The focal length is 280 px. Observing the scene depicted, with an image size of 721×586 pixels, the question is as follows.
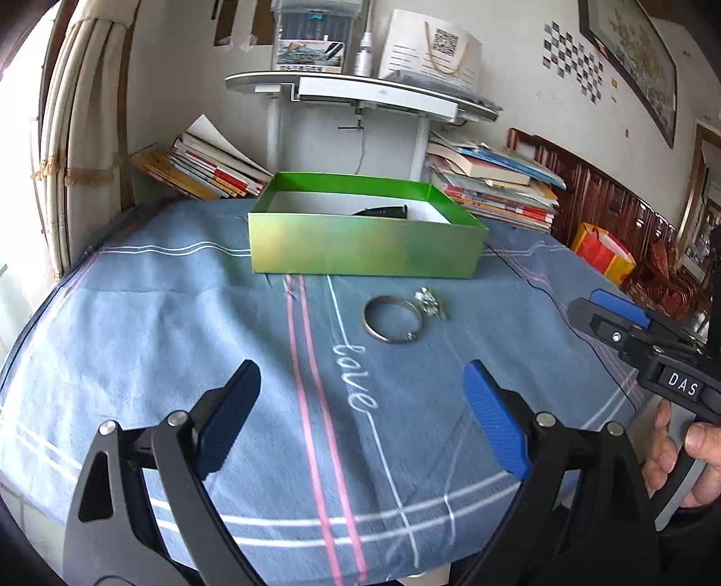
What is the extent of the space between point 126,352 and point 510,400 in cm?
27.8

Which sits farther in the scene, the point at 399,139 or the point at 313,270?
the point at 399,139

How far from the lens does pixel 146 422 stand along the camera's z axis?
134 mm

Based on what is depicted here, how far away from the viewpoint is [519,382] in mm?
208

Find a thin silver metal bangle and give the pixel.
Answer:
(391, 319)

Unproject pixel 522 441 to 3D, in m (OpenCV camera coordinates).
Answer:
(0.046, 0.044, 0.059)

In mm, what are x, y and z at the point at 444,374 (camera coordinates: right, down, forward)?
(70, 73, 214)

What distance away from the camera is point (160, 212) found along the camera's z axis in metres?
0.420

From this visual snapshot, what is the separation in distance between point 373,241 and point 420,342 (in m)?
0.119

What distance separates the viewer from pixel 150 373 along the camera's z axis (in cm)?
16.8

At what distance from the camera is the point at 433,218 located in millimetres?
450

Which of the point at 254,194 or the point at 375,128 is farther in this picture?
the point at 375,128

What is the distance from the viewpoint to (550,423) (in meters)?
0.062

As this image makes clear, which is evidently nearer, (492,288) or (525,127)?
(492,288)

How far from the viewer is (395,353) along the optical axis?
22.9 centimetres

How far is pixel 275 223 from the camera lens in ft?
0.878

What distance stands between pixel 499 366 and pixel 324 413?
0.161m

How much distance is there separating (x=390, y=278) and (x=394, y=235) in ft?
0.182
